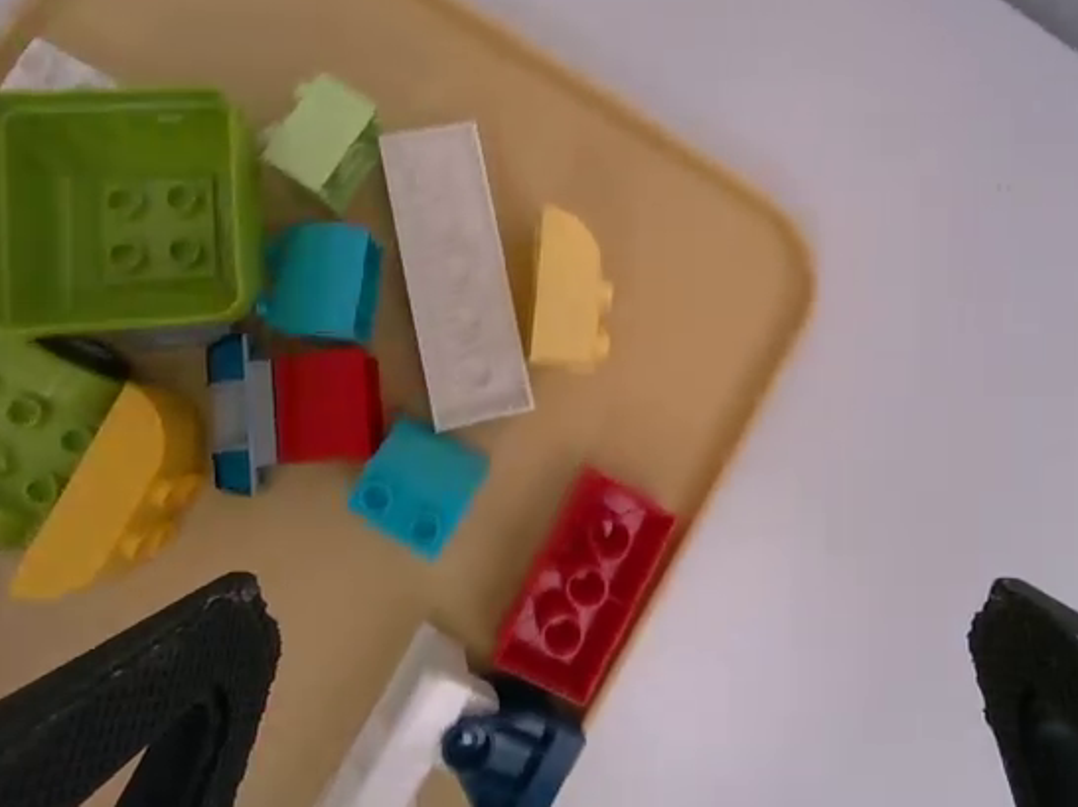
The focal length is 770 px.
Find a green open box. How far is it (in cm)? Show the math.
Pixel: (158, 255)
Endpoints: (118, 89), (118, 330)
Span in the image = 330 − 89 = 241 px
True span ≈ 6.6 cm
Depth = focal length × true span ÷ span in the image = 770 × 6.6 ÷ 241 = 21.1 cm
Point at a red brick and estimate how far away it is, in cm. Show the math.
Pixel: (591, 588)
Endpoints: (536, 685), (637, 489)
Span in the image = √((637 − 536)² + (685 − 489)²) = 220 px
True span ≈ 6.6 cm
Depth = focal length × true span ÷ span in the image = 770 × 6.6 ÷ 220 = 23.1 cm
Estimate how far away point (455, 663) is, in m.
0.227
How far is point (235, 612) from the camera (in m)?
0.086
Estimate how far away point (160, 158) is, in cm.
22.5
